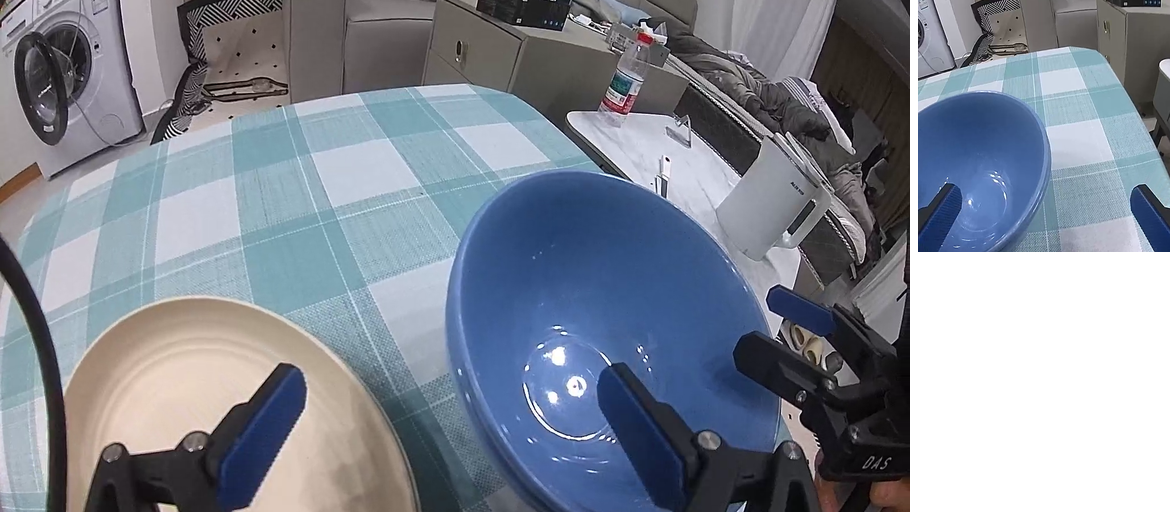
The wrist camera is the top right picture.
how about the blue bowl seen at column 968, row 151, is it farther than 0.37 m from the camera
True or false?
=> false
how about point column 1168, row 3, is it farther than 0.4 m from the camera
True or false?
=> true
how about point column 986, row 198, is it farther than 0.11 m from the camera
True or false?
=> true
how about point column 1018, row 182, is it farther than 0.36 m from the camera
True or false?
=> false
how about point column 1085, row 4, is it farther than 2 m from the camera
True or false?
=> false
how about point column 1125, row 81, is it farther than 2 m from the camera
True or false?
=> false
